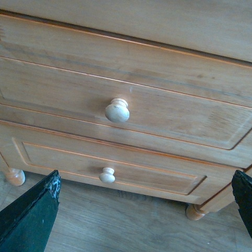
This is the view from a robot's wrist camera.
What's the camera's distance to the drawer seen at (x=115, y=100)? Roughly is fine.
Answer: I'd say 21 centimeters.
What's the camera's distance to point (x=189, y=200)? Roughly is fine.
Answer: I'd say 38 centimeters.
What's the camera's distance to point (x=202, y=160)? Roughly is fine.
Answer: I'd say 28 centimeters.
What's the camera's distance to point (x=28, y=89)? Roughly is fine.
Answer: I'd say 22 centimeters.
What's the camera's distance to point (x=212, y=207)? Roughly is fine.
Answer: I'd say 39 centimeters.
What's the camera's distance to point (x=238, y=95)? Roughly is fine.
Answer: I'd say 19 centimeters.
